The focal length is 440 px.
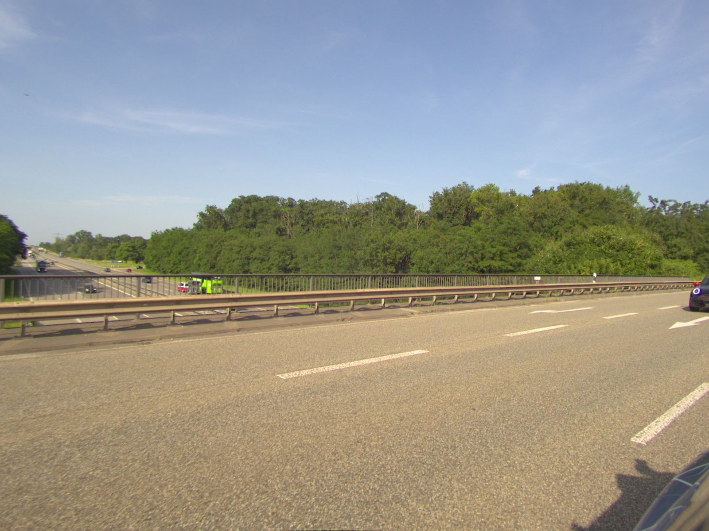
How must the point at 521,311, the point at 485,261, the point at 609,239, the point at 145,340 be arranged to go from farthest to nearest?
the point at 485,261, the point at 609,239, the point at 521,311, the point at 145,340

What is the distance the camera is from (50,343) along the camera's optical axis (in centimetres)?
722

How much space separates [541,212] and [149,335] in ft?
226

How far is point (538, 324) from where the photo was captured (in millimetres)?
11601

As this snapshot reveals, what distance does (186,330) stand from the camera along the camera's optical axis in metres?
8.82

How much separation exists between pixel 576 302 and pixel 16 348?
19075 mm

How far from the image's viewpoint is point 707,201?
6077 centimetres

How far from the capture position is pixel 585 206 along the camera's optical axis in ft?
243

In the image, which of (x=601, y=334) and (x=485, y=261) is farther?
(x=485, y=261)

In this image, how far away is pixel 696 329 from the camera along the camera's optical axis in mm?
10975

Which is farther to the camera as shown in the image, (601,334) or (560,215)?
(560,215)

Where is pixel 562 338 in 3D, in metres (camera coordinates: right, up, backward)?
(4.32, -1.46, -9.39)

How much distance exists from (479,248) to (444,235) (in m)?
5.11

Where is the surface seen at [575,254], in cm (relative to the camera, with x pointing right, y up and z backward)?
(2207, 107, -4507)

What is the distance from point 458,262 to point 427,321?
47103 mm

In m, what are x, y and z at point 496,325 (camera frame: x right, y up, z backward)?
(3.54, -1.44, -11.24)

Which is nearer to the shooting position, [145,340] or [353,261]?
[145,340]

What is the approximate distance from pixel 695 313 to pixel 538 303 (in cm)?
493

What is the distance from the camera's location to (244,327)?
966 cm

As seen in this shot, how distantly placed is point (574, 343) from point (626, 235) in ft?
141

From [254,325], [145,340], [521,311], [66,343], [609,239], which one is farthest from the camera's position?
[609,239]

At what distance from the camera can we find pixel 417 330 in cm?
996

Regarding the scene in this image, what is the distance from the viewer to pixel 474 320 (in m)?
12.1
